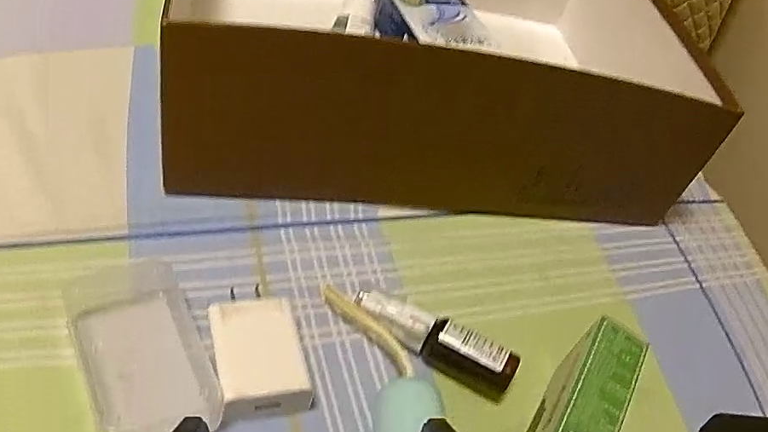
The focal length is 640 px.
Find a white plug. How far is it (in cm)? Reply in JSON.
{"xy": [257, 355], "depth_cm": 28.4}
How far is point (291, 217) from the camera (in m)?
0.36
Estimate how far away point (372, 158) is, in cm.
34.3
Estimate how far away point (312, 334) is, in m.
0.32
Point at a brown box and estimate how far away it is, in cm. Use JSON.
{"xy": [594, 113], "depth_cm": 31.8}
